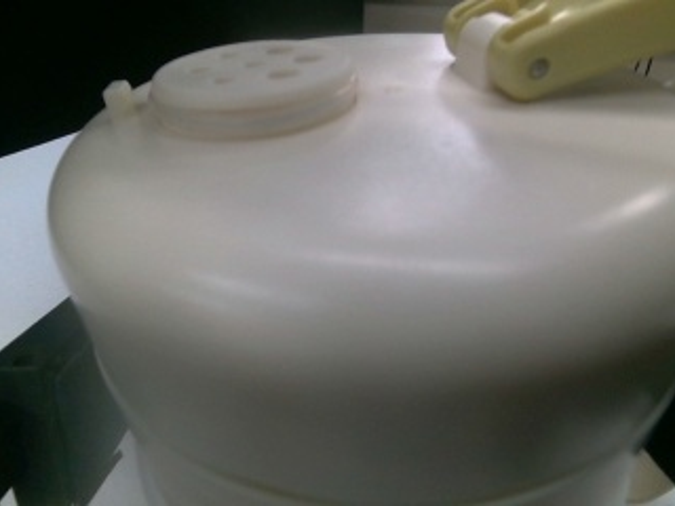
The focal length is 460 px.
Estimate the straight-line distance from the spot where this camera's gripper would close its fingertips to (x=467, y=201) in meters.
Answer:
0.063

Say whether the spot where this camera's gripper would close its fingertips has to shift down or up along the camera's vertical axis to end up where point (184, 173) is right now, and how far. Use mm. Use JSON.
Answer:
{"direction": "up", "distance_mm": 18}

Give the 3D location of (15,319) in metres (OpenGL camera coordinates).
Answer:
(-0.140, -0.029, -0.194)

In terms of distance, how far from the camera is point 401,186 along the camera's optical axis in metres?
0.054

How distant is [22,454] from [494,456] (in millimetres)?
60

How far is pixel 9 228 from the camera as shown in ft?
0.838

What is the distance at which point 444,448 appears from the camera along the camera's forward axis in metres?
0.048

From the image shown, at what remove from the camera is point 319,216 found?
2.00 inches

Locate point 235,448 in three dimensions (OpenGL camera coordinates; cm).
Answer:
(-1.2, -2.2, -5.1)

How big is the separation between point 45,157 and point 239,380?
0.374 metres

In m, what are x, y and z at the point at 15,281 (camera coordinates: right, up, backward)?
(-0.156, -0.014, -0.215)

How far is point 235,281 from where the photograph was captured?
0.047 metres

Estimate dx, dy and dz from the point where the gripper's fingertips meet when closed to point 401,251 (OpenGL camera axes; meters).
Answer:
(0.001, 0.009, 0.066)

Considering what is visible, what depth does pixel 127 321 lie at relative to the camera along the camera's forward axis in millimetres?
50

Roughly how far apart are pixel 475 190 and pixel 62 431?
0.061 m

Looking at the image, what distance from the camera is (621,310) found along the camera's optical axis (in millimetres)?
46

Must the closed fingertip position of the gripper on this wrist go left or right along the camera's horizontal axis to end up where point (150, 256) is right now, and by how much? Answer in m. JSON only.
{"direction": "left", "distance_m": 0.026}

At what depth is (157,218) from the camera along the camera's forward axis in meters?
0.052

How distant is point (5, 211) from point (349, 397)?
309mm

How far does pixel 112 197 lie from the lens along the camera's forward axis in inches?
2.19

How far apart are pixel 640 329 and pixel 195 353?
46 millimetres
